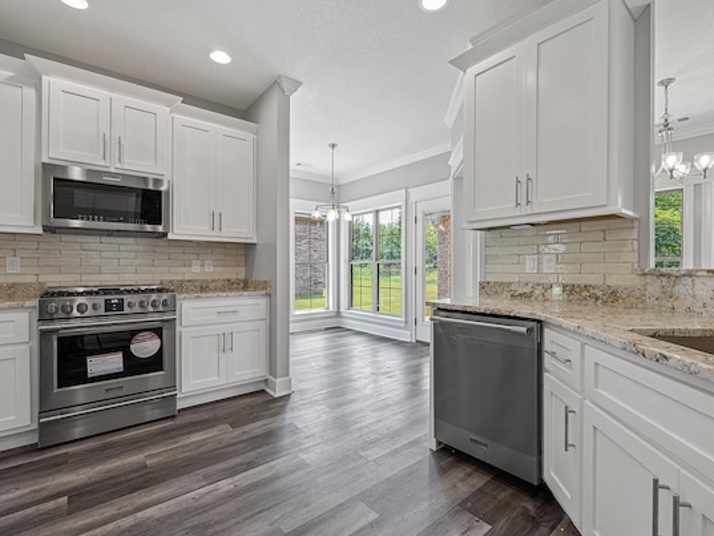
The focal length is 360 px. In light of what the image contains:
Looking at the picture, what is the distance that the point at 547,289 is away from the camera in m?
2.35

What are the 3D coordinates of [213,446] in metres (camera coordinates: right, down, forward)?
(-0.94, 1.18, 2.35)

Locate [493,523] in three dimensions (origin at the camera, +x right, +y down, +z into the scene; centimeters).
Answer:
(63, 117, 161)

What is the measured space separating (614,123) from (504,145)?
585 mm

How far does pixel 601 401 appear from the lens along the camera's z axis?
130 cm

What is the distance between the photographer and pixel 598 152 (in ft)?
5.99

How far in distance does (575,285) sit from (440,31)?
198 centimetres

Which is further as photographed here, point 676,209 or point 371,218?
point 371,218

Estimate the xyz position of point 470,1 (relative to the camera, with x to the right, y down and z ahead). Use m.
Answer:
(0.72, -1.68, 2.26)

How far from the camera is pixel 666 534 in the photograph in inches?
38.1

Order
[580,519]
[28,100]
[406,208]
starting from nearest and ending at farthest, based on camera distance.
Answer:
[580,519]
[28,100]
[406,208]

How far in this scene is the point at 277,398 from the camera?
10.4 ft

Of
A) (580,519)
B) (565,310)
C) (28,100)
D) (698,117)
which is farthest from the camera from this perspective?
(698,117)

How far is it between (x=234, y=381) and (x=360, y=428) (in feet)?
4.22

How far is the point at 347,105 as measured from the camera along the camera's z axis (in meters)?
3.79

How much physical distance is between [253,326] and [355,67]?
2.43 metres

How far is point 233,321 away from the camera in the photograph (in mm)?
3165

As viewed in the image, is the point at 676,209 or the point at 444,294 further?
the point at 444,294

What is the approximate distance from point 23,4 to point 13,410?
8.56ft

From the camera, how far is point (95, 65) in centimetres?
309

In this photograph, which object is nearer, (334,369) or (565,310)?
(565,310)

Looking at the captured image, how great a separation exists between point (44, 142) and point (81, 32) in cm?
86

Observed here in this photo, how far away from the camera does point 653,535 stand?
1020 millimetres
